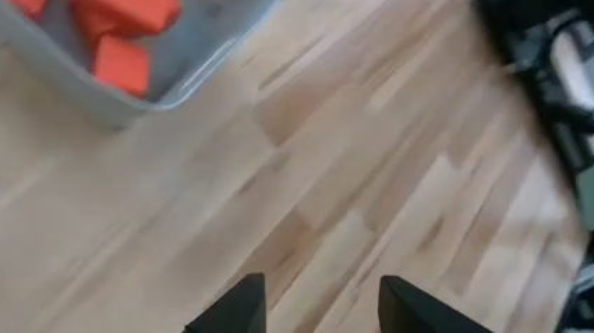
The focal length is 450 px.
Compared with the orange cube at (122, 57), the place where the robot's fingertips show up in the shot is lower.
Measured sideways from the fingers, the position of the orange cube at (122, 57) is 4.5 in to the left.
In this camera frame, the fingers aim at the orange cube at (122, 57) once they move up.
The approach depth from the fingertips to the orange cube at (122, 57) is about 7.5 in.
